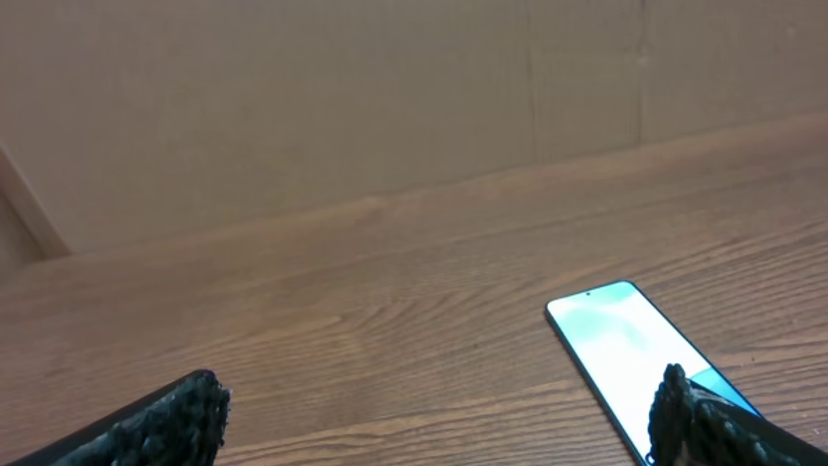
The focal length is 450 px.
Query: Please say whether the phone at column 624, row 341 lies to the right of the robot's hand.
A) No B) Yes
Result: B
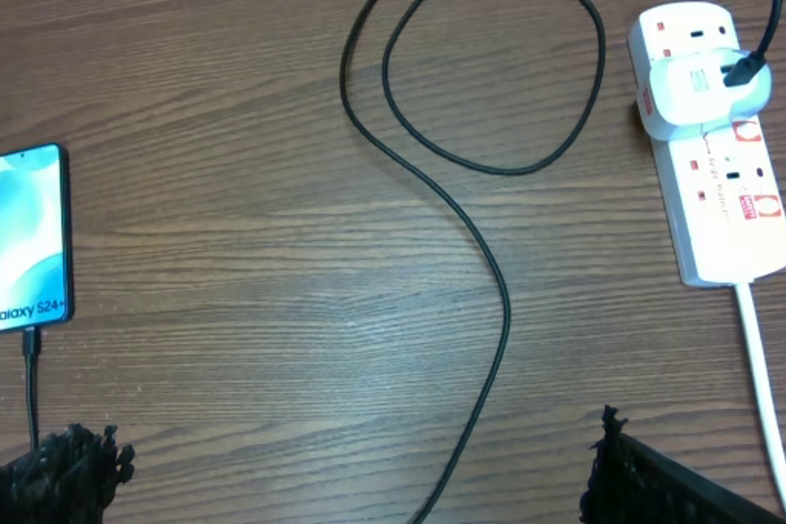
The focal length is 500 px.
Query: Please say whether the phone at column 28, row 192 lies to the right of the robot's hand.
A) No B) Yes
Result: A
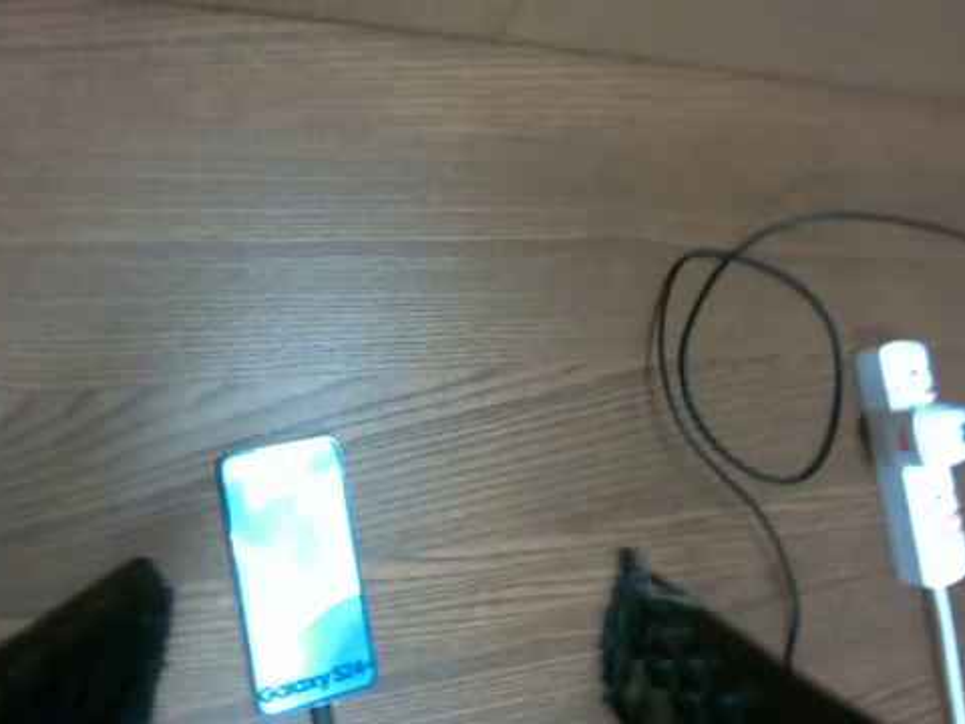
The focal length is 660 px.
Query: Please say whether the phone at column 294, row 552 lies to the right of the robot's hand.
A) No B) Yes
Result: A
